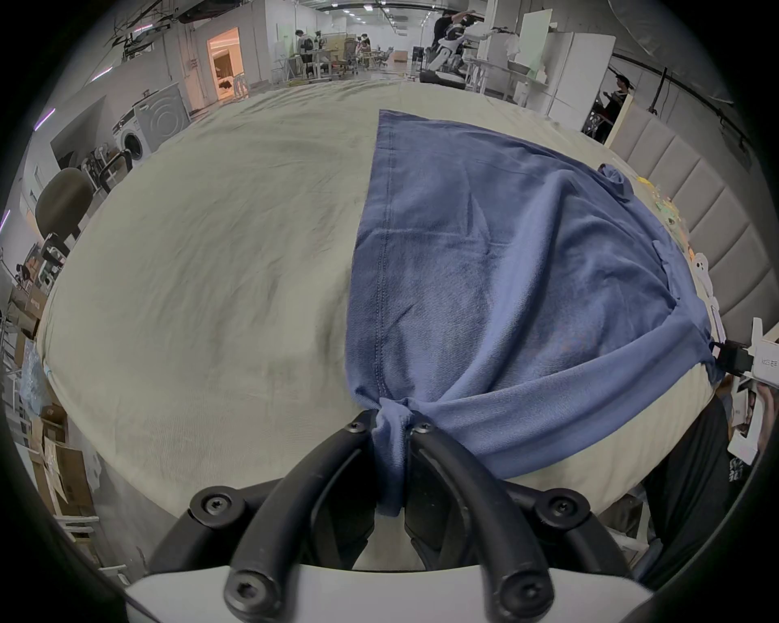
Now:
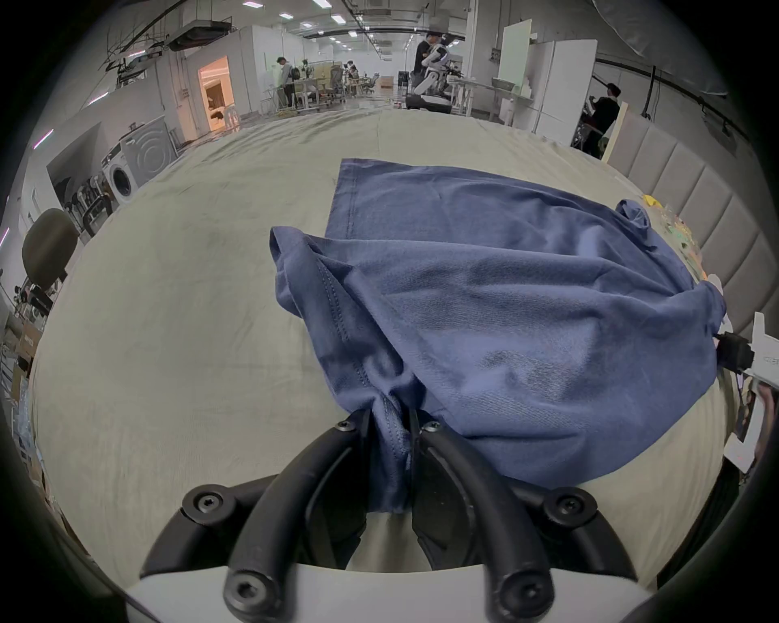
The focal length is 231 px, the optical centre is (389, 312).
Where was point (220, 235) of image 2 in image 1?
[291, 146]
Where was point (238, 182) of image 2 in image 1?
[292, 122]
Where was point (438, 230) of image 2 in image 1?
[447, 151]
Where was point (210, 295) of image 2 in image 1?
[294, 170]
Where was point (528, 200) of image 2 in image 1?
[512, 148]
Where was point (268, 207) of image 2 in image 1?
[327, 133]
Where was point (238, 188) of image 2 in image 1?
[294, 125]
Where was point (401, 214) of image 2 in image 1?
[423, 142]
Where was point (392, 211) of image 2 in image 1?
[417, 140]
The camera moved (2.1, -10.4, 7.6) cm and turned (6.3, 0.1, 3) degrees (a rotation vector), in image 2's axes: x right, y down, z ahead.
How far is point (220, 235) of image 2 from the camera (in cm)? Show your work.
Match in image 1: (291, 146)
Lens distortion: too large to triangulate
Depth ≈ 16.5 cm
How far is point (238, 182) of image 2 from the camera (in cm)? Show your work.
Match in image 1: (292, 122)
Lens distortion: too large to triangulate
Depth ≈ 22.9 cm
